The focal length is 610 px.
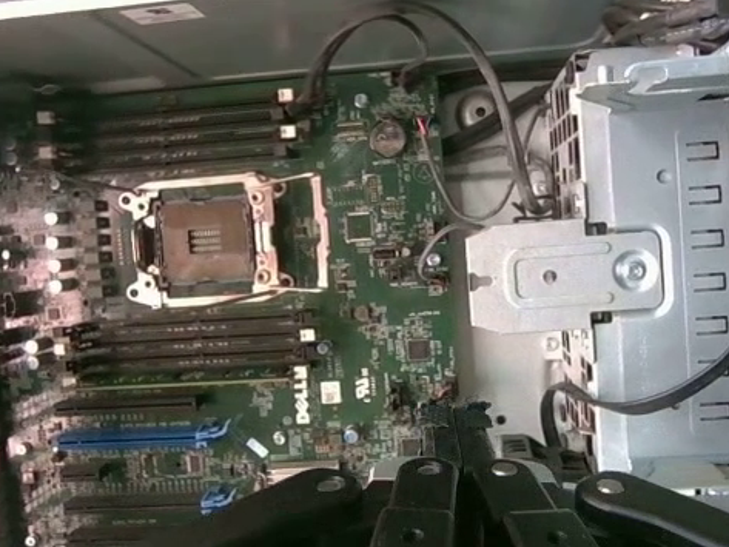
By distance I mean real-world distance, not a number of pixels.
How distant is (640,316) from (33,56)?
0.314 m

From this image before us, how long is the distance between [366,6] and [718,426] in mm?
236

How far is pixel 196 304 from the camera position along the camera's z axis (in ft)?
1.220

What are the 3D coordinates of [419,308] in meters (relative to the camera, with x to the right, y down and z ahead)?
(0.033, 0.020, 0.354)

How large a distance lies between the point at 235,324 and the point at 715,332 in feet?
0.841

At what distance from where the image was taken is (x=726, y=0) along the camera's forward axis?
0.182 meters

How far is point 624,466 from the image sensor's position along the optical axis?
0.866 feet

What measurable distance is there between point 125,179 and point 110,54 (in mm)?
89

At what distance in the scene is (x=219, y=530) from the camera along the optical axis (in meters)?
0.091

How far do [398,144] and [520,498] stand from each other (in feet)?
0.879

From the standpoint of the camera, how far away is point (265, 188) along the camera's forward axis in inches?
13.77

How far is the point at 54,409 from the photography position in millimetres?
384

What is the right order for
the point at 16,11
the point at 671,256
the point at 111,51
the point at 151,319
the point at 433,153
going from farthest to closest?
the point at 151,319 → the point at 433,153 → the point at 111,51 → the point at 671,256 → the point at 16,11

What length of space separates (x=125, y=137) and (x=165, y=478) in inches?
8.20

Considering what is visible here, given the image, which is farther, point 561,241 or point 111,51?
point 111,51

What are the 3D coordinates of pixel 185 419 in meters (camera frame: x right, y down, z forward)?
(-0.108, 0.088, 0.379)

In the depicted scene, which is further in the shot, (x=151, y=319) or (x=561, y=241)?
(x=151, y=319)

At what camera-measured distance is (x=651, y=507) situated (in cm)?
9.3

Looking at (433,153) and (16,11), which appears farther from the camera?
(433,153)

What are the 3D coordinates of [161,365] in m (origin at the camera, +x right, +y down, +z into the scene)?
(-0.122, 0.055, 0.377)

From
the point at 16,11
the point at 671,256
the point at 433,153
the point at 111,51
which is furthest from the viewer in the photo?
the point at 433,153

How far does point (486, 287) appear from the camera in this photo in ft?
0.875

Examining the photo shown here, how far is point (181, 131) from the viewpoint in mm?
365
